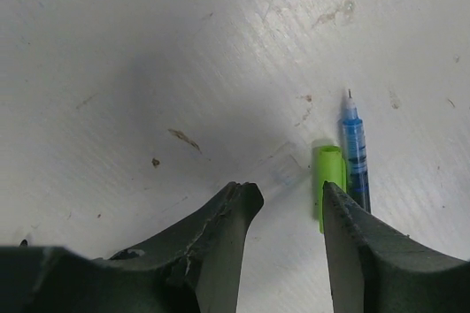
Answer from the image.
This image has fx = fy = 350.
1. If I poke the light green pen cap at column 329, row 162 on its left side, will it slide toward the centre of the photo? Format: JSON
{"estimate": "no"}
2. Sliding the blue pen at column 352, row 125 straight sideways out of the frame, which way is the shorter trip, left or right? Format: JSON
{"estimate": "right"}
